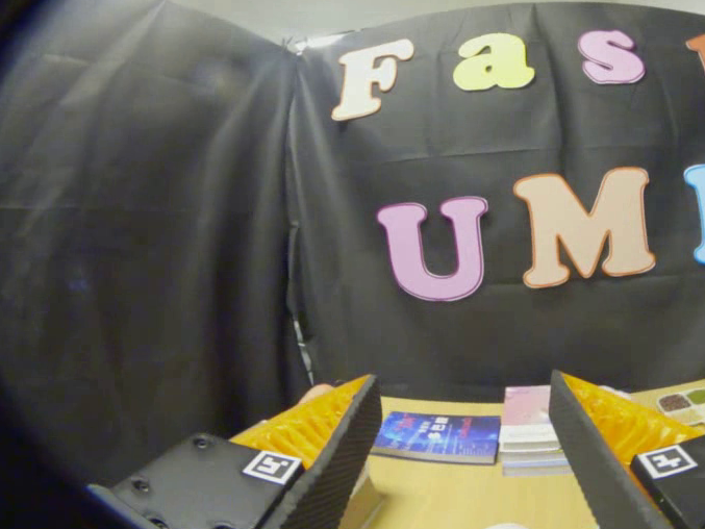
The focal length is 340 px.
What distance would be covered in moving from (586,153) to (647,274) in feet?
1.30

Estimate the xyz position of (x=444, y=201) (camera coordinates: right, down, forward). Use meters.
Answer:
(0.236, -0.191, 0.862)

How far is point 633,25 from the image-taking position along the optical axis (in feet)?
1.65

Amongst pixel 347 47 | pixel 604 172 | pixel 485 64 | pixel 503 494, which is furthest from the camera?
pixel 347 47

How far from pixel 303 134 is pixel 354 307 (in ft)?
2.19

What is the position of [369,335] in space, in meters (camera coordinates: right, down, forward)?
(0.042, 0.245, 1.017)

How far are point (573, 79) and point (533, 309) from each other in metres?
0.74

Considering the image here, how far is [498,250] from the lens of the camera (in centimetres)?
80.1

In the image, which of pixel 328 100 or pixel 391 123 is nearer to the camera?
pixel 391 123

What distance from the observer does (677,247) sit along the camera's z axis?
0.56 m

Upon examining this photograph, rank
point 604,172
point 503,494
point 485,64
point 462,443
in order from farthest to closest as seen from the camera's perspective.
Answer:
point 485,64
point 604,172
point 462,443
point 503,494

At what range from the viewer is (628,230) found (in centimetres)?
62.5

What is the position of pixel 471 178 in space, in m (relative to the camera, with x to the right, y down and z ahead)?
(0.298, -0.257, 0.818)

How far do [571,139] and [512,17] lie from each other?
0.53 metres

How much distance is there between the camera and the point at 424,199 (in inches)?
35.03

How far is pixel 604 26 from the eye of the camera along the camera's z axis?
1.828 feet

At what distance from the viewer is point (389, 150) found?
0.93m

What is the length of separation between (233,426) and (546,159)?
1259mm

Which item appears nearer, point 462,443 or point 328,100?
point 462,443

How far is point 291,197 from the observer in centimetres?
111.8

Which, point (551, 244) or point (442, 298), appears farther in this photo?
point (442, 298)

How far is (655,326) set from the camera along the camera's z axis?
0.60m

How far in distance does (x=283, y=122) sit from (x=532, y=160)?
84.6cm
